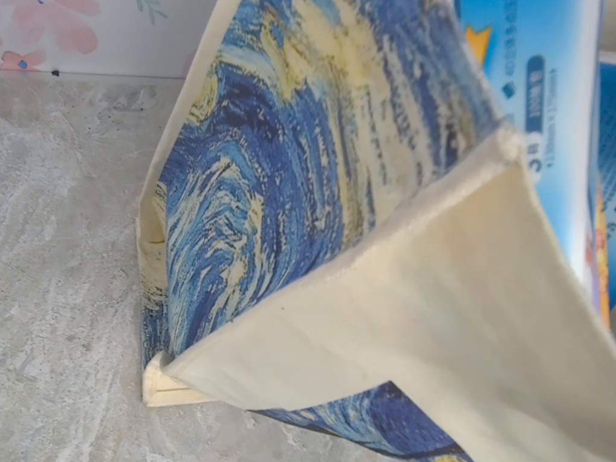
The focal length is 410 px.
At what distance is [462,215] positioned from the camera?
0.321 feet

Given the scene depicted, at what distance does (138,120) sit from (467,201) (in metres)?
0.364

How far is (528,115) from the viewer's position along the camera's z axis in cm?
12.6

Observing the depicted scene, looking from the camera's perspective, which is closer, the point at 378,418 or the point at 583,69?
the point at 583,69

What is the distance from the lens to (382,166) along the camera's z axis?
11.6 cm

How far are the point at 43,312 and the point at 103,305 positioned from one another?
0.141ft

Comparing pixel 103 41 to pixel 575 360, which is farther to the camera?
pixel 103 41

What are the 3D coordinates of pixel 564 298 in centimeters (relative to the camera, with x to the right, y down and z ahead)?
(5.3, 1.4, 9.5)

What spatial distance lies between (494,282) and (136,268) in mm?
288

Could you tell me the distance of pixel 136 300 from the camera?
1.019 ft

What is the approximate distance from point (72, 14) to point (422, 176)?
15.11 inches

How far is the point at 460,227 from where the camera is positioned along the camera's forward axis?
10.0cm

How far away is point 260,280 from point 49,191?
0.249 meters

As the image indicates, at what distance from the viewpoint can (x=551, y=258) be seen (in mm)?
93

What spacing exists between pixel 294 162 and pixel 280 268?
38 millimetres

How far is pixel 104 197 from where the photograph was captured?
336 mm

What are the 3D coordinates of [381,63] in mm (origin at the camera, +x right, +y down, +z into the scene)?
(19, -42, 121)

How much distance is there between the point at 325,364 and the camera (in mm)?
156

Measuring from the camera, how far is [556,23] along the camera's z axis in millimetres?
124

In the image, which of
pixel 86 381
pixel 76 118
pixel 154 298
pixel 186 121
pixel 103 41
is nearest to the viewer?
pixel 186 121

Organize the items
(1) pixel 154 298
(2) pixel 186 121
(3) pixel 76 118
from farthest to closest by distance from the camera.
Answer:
(3) pixel 76 118, (1) pixel 154 298, (2) pixel 186 121

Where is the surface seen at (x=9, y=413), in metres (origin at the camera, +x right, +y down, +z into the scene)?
(-0.202, 0.116, 0.238)

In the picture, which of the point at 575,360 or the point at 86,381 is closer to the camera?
the point at 575,360
